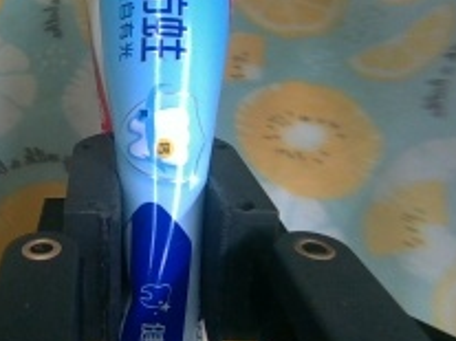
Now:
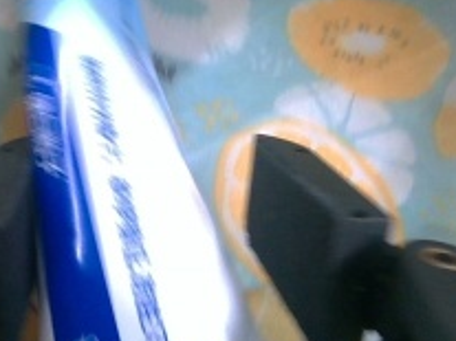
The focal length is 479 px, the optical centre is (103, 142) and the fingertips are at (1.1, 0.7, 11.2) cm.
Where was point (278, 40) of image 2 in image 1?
[228, 136]
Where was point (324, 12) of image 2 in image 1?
[270, 104]
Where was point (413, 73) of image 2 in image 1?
[348, 169]
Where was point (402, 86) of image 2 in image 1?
[338, 183]
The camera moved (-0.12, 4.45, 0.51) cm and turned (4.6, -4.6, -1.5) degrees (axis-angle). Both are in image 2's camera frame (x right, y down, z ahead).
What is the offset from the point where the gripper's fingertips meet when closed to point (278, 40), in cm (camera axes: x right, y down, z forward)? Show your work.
Match in image 1: (228, 136)
Lens distortion: small
Corrected for the turn = (228, 136) rotated by (-4.6, 4.6, 1.5) degrees = (270, 179)
Shift in y = 179 - 40 = 139 px
Pixels from centre = 179 - 142 = 37 px
Depth = (focal length * move down - pixels from centre * move ahead) / shift = (479 * 4.45 - 37 * 0.51) / 139 = (2131.55 - 18.87) / 139 = 2112.68 / 139 = 15.2 cm
Right of the camera = (x - centre x) * depth / focal length = (278 - 103) * 15.2 / 479 = 5.6 cm
Down from the camera = (y - centre y) * depth / focal length = (40 - 142) * 15.2 / 479 = -3.2 cm
From the fingertips = (right, down, depth) - fingertips = (5.6, -3.2, 15.2) - (1.1, 0.7, 11.2) = (4.5, -3.9, 4.0) cm
Between the fingers? no
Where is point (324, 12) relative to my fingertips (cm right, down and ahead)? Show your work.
Match in image 1: (270, 104)
Lens distortion: small
Corrected for the turn = (270, 104) rotated by (-4.6, 4.6, 1.5) degrees = (314, 147)
Shift in y = 147 - 12 = 135 px
Pixels from centre = 147 - 142 = 5 px
Depth = (focal length * move down - pixels from centre * move ahead) / shift = (479 * 4.45 - 5 * 0.51) / 135 = (2131.55 - 2.55) / 135 = 2129 / 135 = 15.8 cm
Right of the camera = (x - centre x) * depth / focal length = (324 - 103) * 15.8 / 479 = 7.3 cm
Down from the camera = (y - centre y) * depth / focal length = (12 - 142) * 15.8 / 479 = -4.3 cm
From the fingertips = (right, down, depth) - fingertips = (7.3, -4.3, 15.8) - (1.1, 0.7, 11.2) = (6.2, -5.0, 4.6) cm
Between the fingers? no
